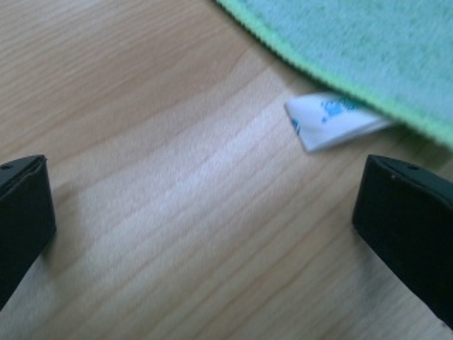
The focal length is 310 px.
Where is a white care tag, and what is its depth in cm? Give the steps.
Position in the image: (330, 121)
Opposite edges: (331, 95), (347, 141)
Size in pixels = √((347 − 331)² + (141 − 95)²) = 49 px
Physical size ≈ 1.8 cm
Depth = focal length × physical size / size in pixels = 310 × 1.8 / 49 = 11.4 cm
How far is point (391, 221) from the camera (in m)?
0.074
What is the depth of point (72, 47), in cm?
12.0
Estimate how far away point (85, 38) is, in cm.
12.2
